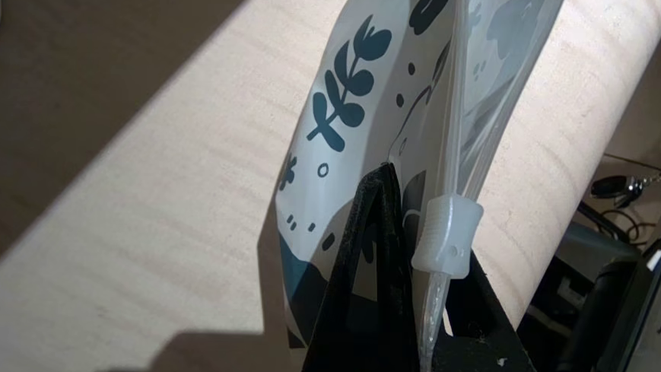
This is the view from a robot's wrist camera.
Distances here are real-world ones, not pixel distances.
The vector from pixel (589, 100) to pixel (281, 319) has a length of 21 cm.
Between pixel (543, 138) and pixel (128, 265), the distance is 22 cm.
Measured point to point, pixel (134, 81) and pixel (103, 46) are 2 cm apart.
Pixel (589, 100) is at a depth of 28 cm.
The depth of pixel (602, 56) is 29 cm.
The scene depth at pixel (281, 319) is 21 cm.
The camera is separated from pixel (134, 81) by 23 cm.
